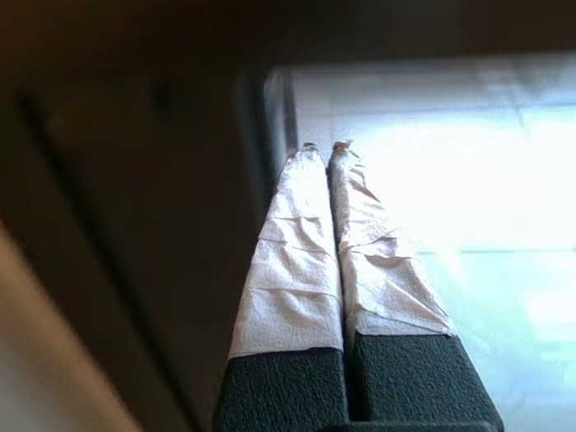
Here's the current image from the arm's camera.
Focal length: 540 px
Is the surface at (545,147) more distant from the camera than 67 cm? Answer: Yep
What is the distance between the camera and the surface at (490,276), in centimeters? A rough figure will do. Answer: 134
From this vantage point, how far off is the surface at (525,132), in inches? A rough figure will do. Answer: 65
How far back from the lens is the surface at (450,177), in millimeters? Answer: 1552
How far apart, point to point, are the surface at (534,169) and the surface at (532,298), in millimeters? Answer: 434
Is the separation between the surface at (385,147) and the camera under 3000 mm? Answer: Yep
